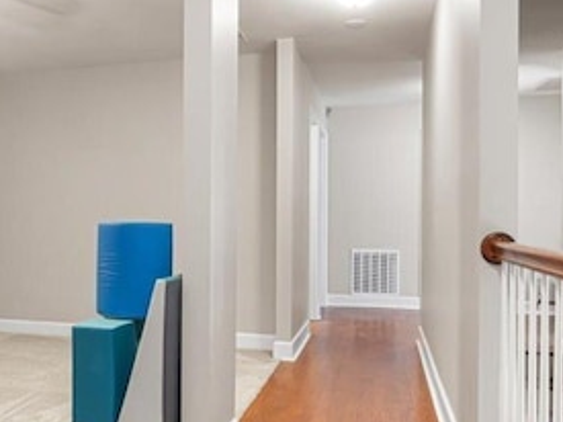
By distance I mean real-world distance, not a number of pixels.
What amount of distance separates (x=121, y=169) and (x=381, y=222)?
3.51 m

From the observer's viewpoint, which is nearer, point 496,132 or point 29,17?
point 496,132

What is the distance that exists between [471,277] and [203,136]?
1115 mm

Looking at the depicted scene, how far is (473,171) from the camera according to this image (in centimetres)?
243

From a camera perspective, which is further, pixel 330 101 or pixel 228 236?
pixel 330 101

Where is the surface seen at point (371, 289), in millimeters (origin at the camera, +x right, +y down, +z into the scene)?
(1012, 933, 7638)

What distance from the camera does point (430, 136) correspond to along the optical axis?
449cm

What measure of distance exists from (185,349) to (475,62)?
59.4 inches

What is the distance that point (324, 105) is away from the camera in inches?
292

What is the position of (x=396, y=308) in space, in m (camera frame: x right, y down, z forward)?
(1.27, 1.12, 7.49)

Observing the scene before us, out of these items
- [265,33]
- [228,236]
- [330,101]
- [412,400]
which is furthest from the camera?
[330,101]

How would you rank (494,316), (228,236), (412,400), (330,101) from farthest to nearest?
1. (330,101)
2. (412,400)
3. (228,236)
4. (494,316)

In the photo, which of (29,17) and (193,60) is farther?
(29,17)

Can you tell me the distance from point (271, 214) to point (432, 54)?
1.64 metres

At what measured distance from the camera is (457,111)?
2.97 meters

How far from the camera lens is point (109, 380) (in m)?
2.36

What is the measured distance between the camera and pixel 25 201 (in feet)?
17.3

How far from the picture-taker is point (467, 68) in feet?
8.55

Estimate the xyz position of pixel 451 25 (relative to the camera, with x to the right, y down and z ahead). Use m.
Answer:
(0.79, -0.88, 3.18)

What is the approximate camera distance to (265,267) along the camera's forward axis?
4.96 metres

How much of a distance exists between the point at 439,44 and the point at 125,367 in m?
2.61

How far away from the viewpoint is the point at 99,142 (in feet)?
17.1

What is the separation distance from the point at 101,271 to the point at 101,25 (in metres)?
2.20
